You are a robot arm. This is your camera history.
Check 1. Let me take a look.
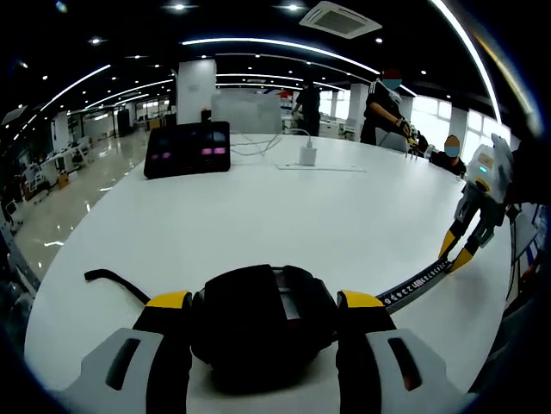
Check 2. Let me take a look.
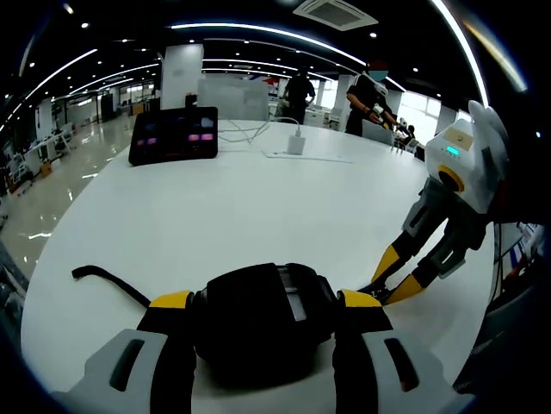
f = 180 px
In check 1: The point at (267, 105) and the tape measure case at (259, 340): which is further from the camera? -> The point at (267, 105)
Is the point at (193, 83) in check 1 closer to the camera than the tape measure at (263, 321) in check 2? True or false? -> False
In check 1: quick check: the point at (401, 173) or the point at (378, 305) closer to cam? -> The point at (378, 305)
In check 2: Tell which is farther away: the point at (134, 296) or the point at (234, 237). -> The point at (234, 237)
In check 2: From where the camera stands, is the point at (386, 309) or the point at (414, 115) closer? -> The point at (386, 309)
